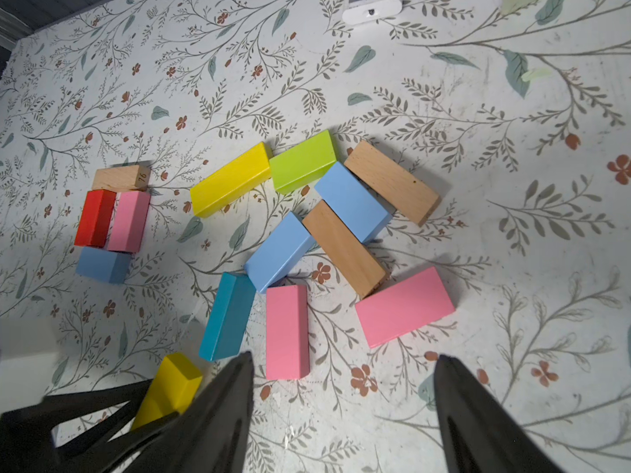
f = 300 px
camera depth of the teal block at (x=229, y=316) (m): 0.23
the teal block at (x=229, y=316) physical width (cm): 3
